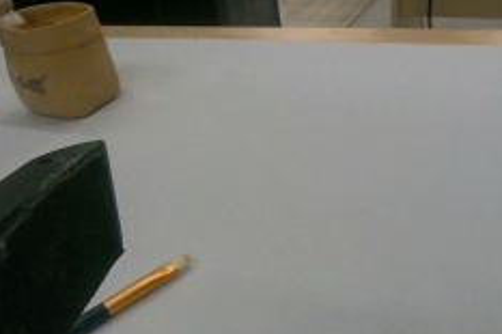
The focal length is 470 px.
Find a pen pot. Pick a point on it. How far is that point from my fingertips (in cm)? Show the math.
Where the fingertips would meet: at (353, 195), depth ~ 11.2 cm
Pen pot: at (61, 70), depth ~ 36.1 cm
Ahead = object depth - fingertip depth = 36.1 - 11.2 = 24.9 cm
Right of the fingertips ~ -20.6 cm
Down from the fingertips ~ -8.2 cm
Straight-line distance = sqrt(ahead**2 + right**2 + down**2) = sqrt(24.9**2 + (-20.6)**2 + (-8.2)**2) = 33.3 cm
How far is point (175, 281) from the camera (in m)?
0.226
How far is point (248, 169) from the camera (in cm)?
30.0
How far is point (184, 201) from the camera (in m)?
0.279
